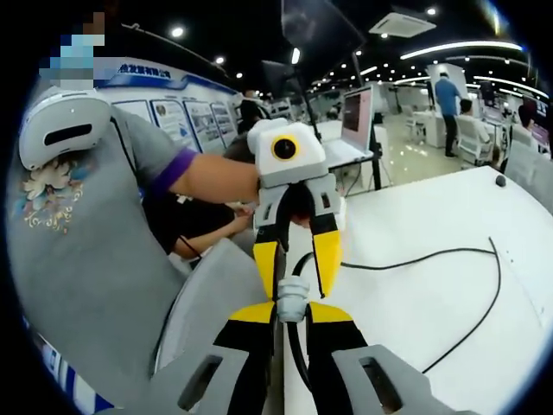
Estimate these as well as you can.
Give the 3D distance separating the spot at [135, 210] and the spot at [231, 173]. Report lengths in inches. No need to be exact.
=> Roughly 7 in.
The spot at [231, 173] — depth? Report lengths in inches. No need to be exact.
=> Roughly 12 in.
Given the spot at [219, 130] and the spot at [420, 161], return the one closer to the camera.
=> The spot at [420, 161].
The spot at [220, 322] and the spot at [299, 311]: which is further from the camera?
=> The spot at [220, 322].
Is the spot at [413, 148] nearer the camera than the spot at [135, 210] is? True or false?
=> False.
